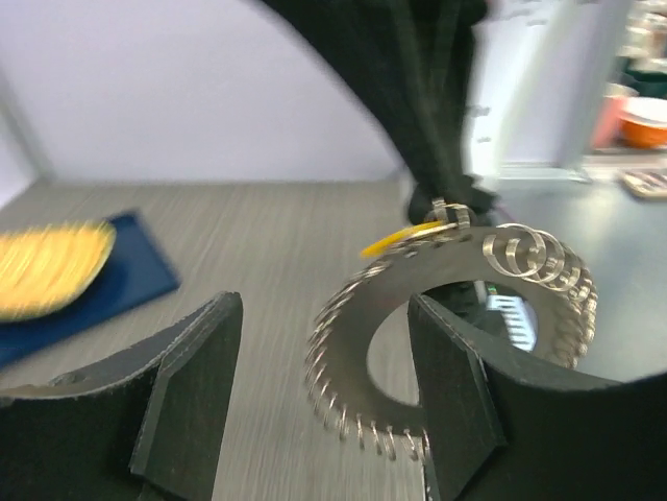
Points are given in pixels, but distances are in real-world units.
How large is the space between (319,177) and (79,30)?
0.450 m

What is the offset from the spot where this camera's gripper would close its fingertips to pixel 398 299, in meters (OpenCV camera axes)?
(0.031, 0.002, 0.029)

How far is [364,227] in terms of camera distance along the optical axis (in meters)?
0.616

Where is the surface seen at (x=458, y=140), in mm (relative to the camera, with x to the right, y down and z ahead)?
(50, -45, 165)

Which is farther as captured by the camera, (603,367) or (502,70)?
(603,367)

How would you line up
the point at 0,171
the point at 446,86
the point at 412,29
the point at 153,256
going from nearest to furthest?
1. the point at 412,29
2. the point at 446,86
3. the point at 153,256
4. the point at 0,171

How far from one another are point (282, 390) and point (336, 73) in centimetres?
33.0

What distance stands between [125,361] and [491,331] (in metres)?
0.420

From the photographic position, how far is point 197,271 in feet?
1.825

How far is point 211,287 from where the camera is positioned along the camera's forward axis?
530 millimetres

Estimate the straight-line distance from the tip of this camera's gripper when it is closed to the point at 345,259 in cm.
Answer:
40.9

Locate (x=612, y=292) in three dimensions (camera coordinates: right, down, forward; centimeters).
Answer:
(32.9, 4.7, 47.9)

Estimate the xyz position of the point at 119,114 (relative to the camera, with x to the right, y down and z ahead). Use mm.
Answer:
(-384, -246, 723)

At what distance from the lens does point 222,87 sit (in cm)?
68.0

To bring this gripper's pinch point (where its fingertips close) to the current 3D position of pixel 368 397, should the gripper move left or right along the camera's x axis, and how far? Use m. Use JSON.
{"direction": "right", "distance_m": 0.020}

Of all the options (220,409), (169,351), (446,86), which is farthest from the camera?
(446,86)

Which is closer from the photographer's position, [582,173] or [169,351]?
[169,351]

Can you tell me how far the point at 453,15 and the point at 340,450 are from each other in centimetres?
33.2

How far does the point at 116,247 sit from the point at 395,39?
1.921 feet

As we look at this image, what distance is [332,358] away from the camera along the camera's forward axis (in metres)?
0.190

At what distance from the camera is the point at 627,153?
734 mm

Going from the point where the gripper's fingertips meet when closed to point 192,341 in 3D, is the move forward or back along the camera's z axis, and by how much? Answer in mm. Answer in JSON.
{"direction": "back", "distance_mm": 53}

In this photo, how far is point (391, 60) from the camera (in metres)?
0.139

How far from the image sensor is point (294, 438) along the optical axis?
14.41 inches

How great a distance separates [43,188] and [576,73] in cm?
95.5

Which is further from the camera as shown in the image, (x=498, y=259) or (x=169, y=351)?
(x=498, y=259)

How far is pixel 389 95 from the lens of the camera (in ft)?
0.479
